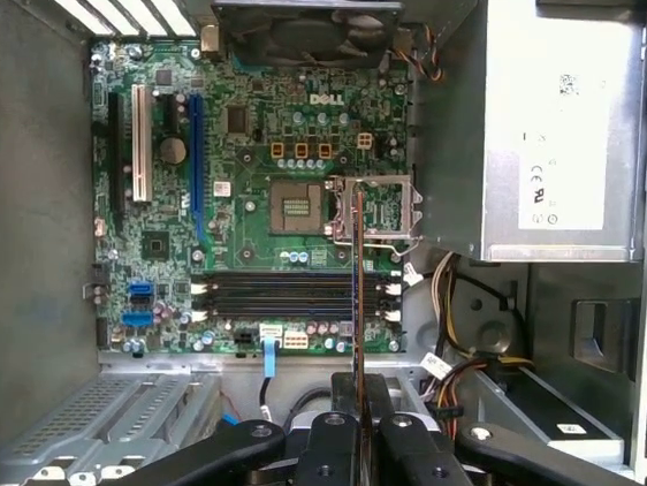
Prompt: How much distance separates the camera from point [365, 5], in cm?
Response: The camera is 21.1 centimeters from point [365, 5].

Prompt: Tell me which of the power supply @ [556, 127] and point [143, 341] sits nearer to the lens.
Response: That's the power supply @ [556, 127].

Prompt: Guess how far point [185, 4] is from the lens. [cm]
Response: Estimated at 28.9 centimeters.

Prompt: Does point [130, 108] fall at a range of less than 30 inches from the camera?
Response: yep

